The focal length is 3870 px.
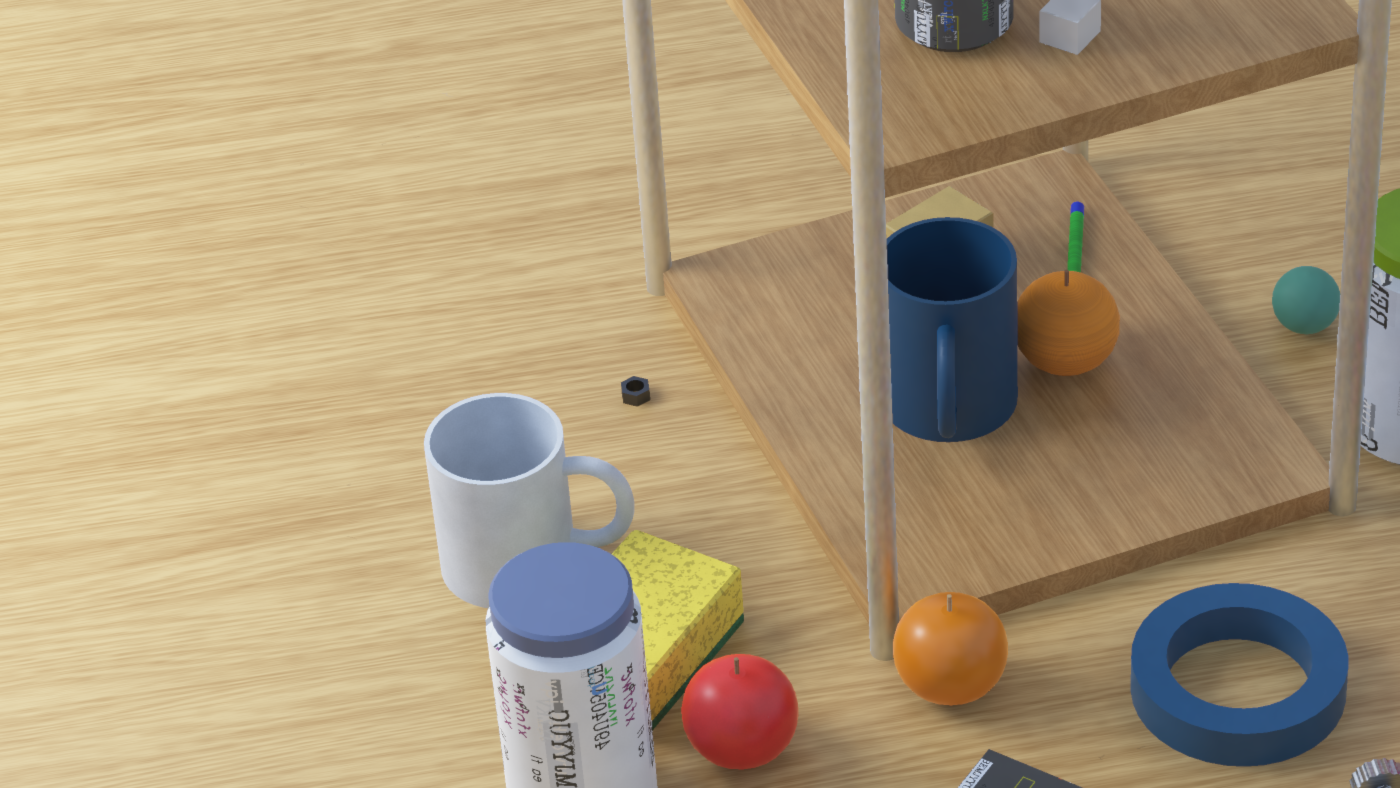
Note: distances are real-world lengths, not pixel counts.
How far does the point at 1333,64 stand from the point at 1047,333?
0.985ft

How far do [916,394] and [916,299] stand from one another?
0.223ft

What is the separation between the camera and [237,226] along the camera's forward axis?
240.2cm

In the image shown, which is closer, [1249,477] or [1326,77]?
[1249,477]

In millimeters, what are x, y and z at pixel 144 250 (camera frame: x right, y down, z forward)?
(-343, -89, 2389)

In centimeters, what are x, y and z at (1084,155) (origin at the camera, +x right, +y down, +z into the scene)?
(23.7, -14.7, 238.3)

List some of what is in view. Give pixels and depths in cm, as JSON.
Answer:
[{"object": "mug", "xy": [506, 488], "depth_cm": 206.8}, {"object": "block", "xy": [1070, 24], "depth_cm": 193.1}]

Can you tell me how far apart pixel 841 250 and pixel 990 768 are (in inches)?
17.70

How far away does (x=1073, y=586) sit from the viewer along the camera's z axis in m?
2.107

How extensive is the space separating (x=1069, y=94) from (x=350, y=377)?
55.3 centimetres

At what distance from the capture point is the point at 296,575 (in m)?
2.155

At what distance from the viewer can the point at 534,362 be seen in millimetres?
2285

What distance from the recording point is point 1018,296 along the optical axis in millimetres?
2278

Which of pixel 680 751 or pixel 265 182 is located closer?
pixel 680 751

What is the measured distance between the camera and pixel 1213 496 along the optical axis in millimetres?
2136

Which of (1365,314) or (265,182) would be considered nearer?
(1365,314)

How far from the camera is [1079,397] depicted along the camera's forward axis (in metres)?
2.206

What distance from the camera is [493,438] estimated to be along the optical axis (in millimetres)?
2140
